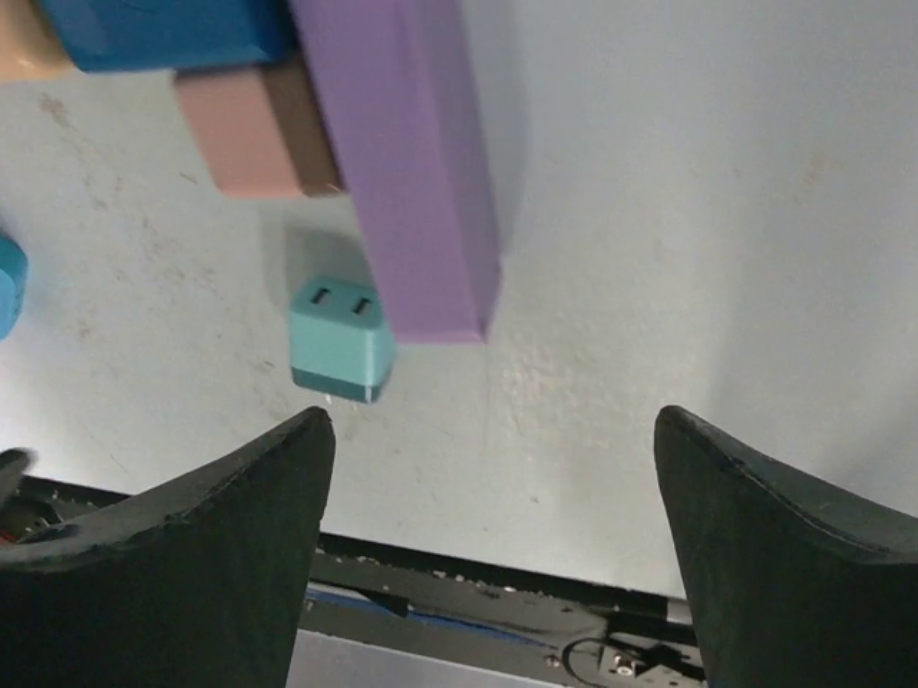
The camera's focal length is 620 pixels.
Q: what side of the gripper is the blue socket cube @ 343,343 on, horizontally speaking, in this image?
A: Left.
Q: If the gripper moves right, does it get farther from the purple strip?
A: Yes.
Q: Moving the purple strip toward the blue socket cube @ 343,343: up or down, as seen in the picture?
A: Down.
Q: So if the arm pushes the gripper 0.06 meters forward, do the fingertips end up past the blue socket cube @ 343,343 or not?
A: No.
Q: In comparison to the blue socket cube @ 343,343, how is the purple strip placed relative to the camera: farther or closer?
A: Closer.
